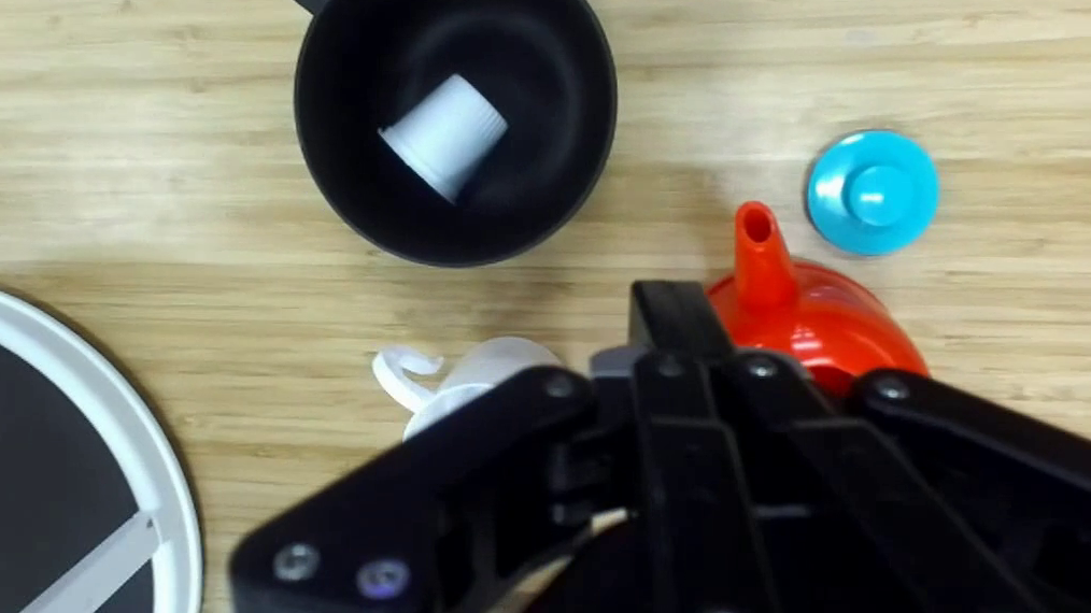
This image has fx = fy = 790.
Cropping away the half of the image without the red kettle, which half would be kept, right or left? right
If the image were flipped horizontally, which would be further left, the white cup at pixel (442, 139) or the red kettle? the red kettle
Is the list [the white cup, the turquoise lid] already sorted by image x from largest to smallest, with x growing rightward? no
Panning which way, right or left, would be sensible if you want the turquoise lid centred in the shot? right
